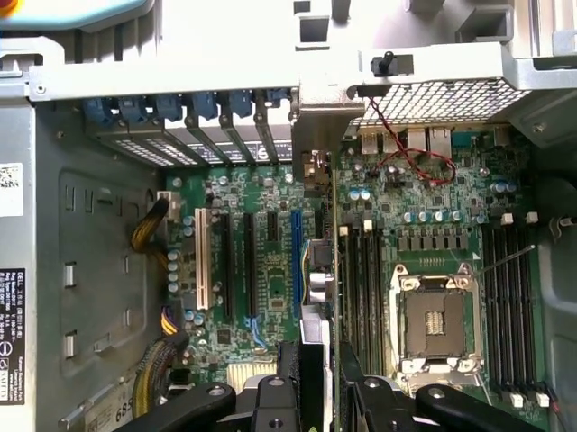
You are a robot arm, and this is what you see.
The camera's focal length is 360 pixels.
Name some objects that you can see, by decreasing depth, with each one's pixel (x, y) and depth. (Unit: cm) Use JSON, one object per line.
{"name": "green computer motherboard", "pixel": [261, 219], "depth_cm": 31.4}
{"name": "red wire", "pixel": [402, 151], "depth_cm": 29.2}
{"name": "black cable bundle", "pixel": [141, 238], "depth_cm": 24.9}
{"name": "black cable bundle", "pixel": [151, 384], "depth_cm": 23.3}
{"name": "light blue plastic object", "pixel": [169, 107], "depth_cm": 19.7}
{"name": "light blue plastic object", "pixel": [132, 109], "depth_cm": 19.6}
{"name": "light blue plastic object", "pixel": [98, 110], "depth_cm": 19.6}
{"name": "light blue plastic object", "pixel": [205, 104], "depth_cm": 19.4}
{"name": "light blue plastic object", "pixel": [240, 100], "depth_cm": 19.4}

